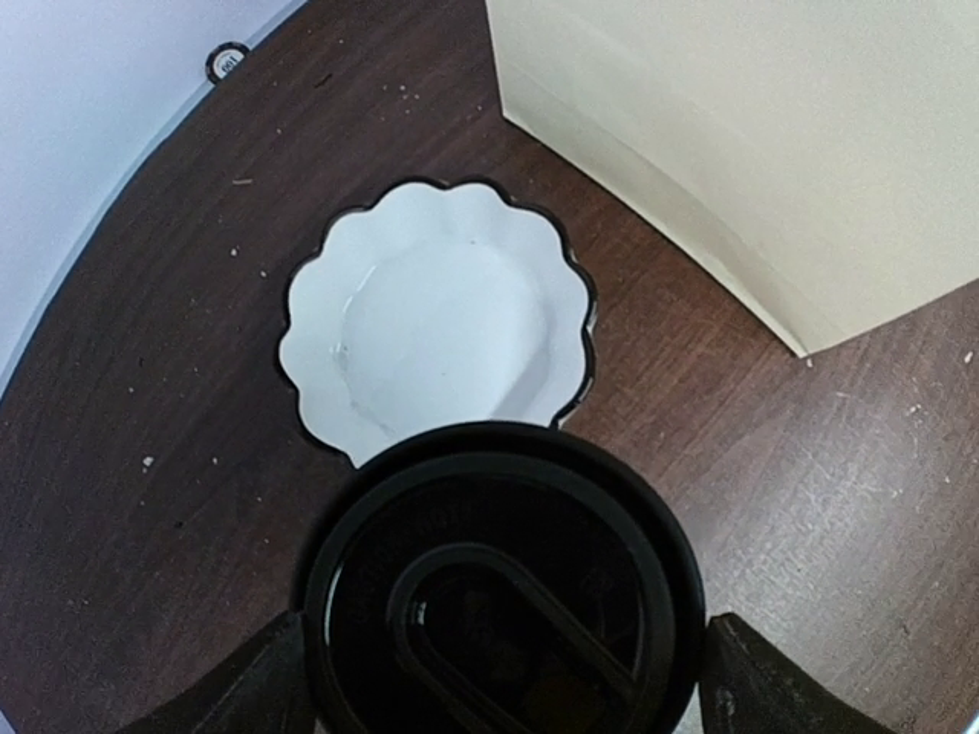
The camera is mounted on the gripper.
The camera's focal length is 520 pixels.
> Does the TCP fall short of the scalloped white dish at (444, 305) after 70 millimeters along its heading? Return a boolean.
true
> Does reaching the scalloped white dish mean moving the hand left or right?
left
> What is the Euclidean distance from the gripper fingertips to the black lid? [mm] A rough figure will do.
about 16 millimeters
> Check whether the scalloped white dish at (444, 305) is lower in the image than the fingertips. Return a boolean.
false
